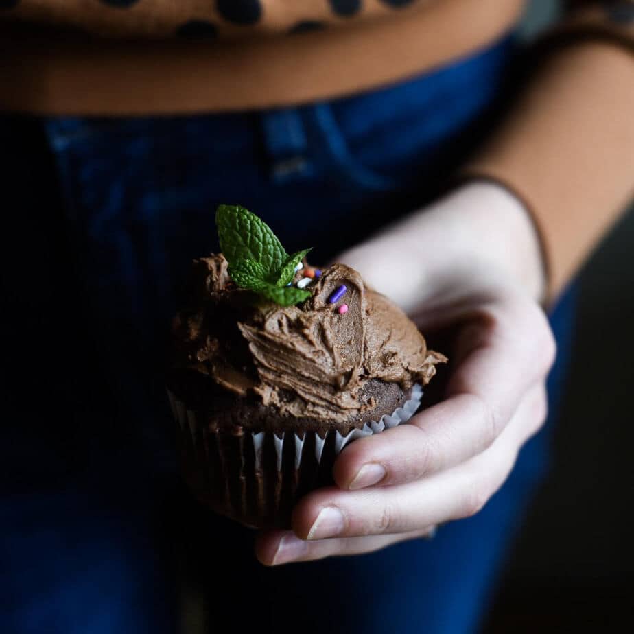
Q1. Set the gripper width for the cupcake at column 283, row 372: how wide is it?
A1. Approx. 72 mm

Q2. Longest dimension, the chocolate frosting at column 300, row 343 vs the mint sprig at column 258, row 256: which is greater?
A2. The chocolate frosting

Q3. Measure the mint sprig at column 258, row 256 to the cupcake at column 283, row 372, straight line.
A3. Approx. 32 mm

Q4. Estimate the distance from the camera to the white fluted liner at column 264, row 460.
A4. Approx. 294 mm

